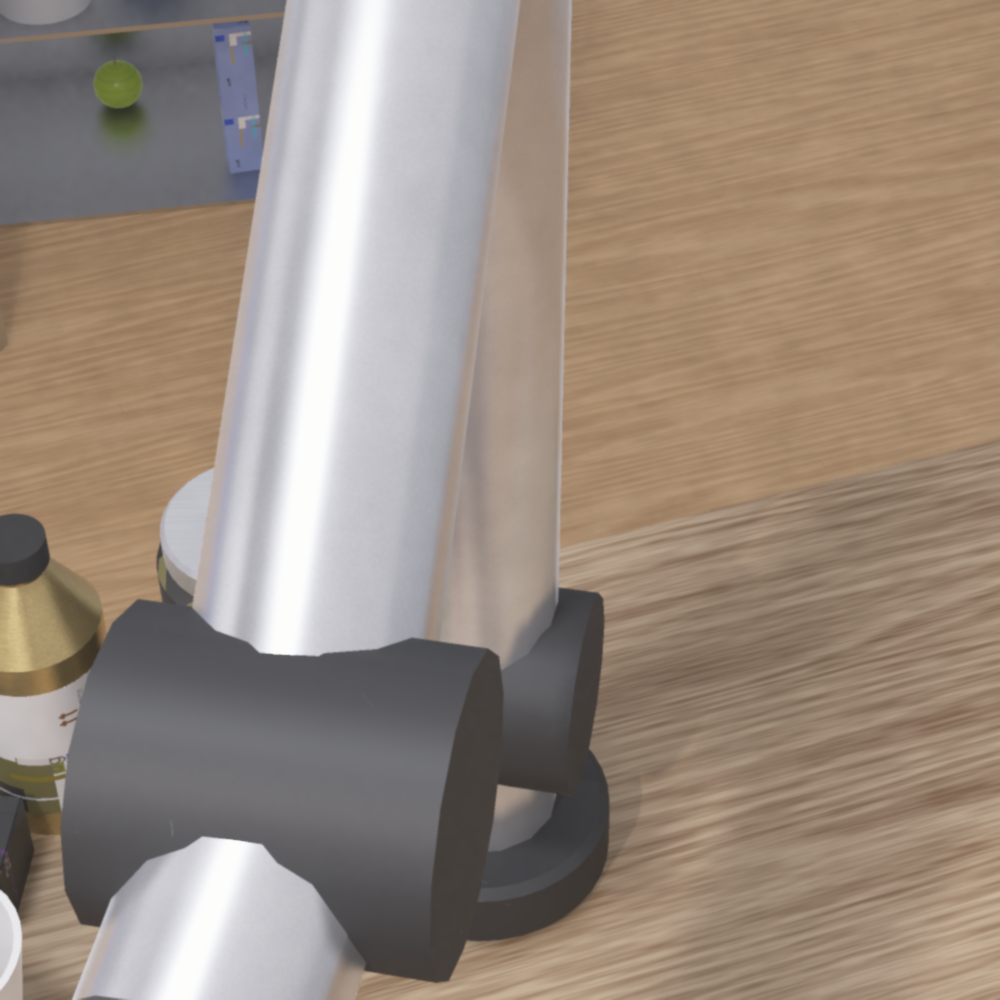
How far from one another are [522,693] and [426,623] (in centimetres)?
35.4

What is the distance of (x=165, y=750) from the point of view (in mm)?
587

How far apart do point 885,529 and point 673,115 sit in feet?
6.452

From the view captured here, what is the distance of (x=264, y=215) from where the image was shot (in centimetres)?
64.9

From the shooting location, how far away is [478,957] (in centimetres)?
104.5

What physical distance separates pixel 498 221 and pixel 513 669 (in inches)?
8.09

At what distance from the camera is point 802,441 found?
105.10 inches

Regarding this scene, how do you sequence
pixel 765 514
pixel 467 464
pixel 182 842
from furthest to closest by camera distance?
pixel 765 514, pixel 467 464, pixel 182 842

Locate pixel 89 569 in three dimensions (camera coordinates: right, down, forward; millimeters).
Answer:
(-426, 72, 2544)

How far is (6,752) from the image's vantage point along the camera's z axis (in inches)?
41.90

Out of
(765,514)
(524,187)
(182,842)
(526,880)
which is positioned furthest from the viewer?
(765,514)

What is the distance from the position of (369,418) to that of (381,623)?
5.3cm

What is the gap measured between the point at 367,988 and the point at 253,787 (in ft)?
1.554

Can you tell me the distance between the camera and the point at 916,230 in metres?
2.945

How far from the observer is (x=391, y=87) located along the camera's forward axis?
25.34 inches

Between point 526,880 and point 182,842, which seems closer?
point 182,842

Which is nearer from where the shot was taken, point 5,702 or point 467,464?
point 467,464

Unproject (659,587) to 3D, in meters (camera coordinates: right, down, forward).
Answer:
(0.079, 0.043, 1.207)

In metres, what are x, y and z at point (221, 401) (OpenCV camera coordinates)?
(-0.311, -0.110, 2.737)

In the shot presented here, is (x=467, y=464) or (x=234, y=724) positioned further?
(x=467, y=464)

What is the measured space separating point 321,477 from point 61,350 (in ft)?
7.378

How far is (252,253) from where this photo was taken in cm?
64.9

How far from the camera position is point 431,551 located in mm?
624
